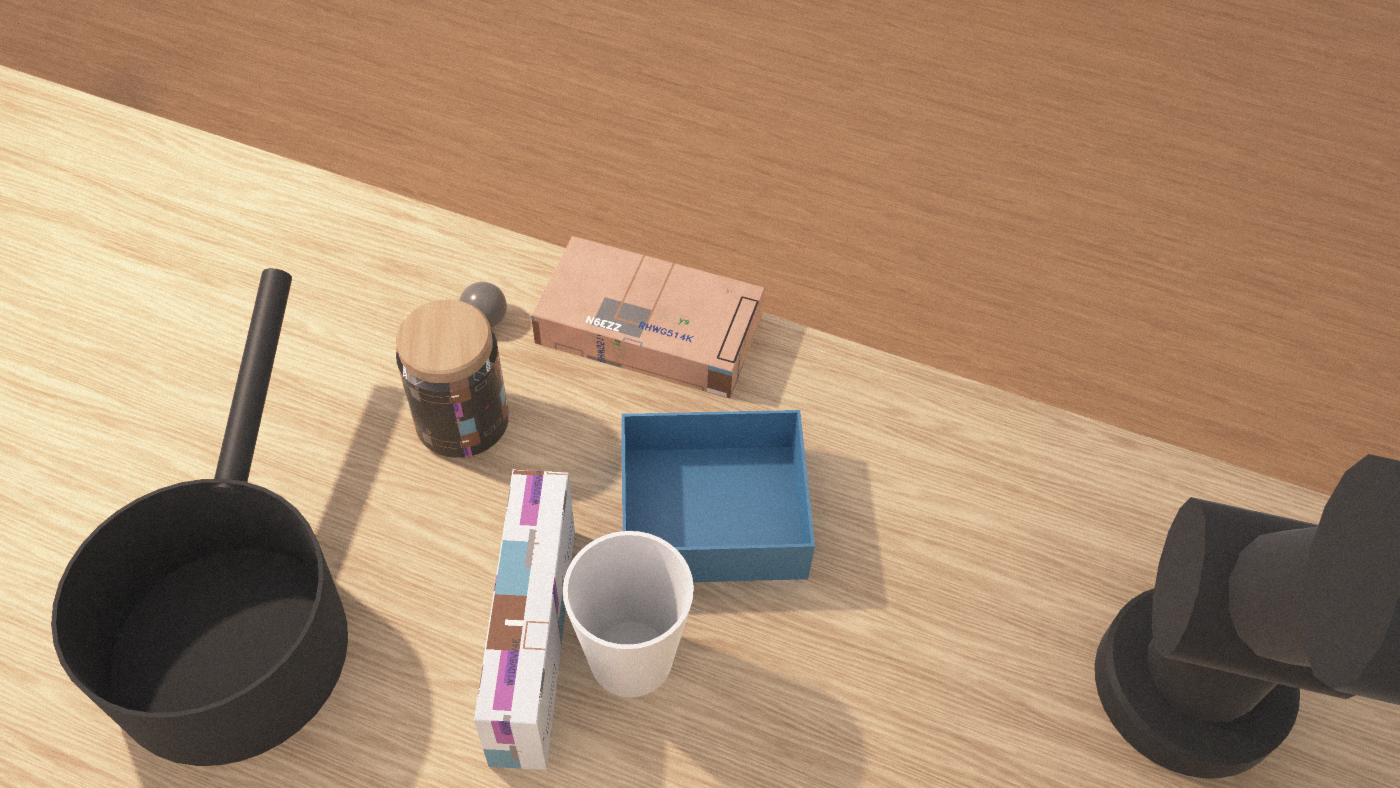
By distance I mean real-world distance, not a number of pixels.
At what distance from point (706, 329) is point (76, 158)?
0.617m

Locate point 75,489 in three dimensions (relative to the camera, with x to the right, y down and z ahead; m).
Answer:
(-0.476, 0.073, 0.979)

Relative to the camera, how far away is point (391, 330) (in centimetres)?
107.4

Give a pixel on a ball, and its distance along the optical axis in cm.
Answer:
[486, 301], 104.8 cm

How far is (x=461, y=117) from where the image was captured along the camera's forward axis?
2197 mm

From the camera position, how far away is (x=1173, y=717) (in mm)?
861

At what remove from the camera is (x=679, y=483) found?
99.3 cm

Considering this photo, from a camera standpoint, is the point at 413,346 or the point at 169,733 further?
the point at 413,346

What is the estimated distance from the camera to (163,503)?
881 millimetres

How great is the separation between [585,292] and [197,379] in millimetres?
322

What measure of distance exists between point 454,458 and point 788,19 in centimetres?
159.3

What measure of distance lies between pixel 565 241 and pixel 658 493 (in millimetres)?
1117

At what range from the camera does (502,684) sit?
808mm

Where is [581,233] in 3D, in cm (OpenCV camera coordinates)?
(-18.9, -25.7, 205.2)

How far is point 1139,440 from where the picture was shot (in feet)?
3.382

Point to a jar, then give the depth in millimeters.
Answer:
(452, 378), 918 millimeters

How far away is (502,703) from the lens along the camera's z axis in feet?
2.629

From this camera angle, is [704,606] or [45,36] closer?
[704,606]

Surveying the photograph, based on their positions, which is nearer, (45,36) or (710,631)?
(710,631)
